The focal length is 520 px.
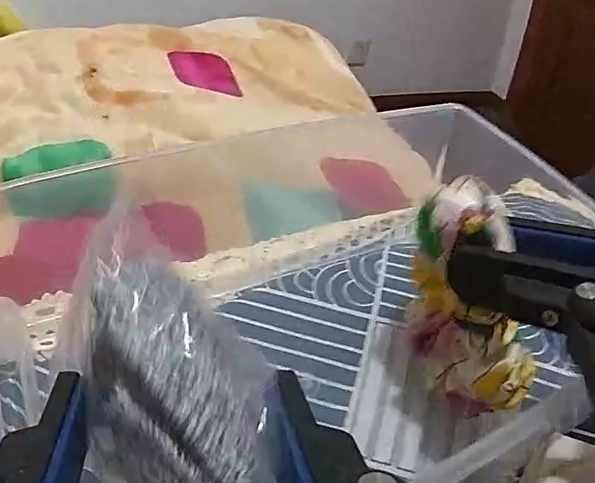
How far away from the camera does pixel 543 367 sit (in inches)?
8.68

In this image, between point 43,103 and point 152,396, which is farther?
point 43,103

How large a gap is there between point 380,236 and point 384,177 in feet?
0.109

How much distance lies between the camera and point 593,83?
5.904 ft

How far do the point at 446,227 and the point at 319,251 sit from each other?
114 millimetres

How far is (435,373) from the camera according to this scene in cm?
18.5

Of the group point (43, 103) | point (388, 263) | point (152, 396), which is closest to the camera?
point (152, 396)

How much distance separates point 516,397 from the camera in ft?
0.551

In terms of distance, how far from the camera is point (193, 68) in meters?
0.626

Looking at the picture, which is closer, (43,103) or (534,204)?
(534,204)

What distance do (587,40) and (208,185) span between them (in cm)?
213.3

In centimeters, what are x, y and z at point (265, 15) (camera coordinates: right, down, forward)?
(-7.4, -69.3, 150.6)

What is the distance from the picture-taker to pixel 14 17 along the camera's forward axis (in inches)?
43.36

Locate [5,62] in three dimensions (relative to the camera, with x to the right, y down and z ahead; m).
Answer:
(-0.329, -0.215, 0.513)

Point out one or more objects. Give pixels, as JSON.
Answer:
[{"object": "clear plastic bin", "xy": [27, 207]}]

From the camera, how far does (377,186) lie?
279 mm

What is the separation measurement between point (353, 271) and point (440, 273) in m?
0.091

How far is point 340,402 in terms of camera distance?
19.9 cm
